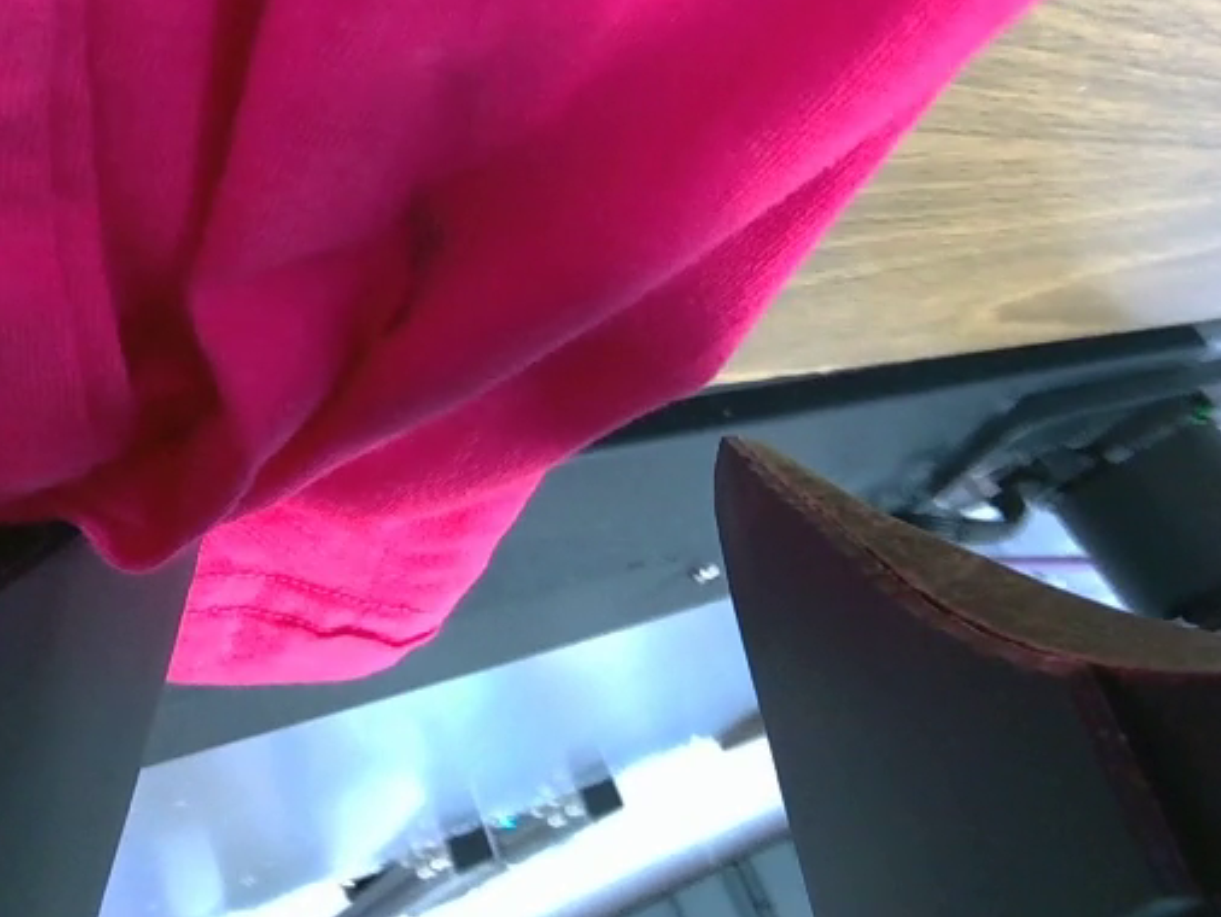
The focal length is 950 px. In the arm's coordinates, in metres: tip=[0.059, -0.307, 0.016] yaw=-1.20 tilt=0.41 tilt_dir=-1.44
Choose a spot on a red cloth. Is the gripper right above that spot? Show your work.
Red cloth: pixel (242, 155)
Going straight down, the gripper lands at: (457, 458)
Gap right in the picture ≈ -0.018 m
Gap up in the picture ≈ 0.075 m
Picture right, in the arm's axes = (cos(yaw), sin(yaw)) = (cos(-1.20), sin(-1.20)) = (0.362, -0.932)
Picture up, in the arm's axes = (-sin(yaw), cos(yaw)) = (0.932, 0.362)
Move = gap right × picture right + gap up × picture up = -0.018 × (0.362, -0.932) + 0.075 × (0.932, 0.362) = (0.063, 0.044) m
Target = tip + move = (0.059, -0.307) + (0.063, 0.044) = (0.122, -0.263) m
Distance to move = √(0.063² + 0.044²) = 0.077 m
Lined up (within 0.02 m)? 0.077 ≥ 0.02, so no
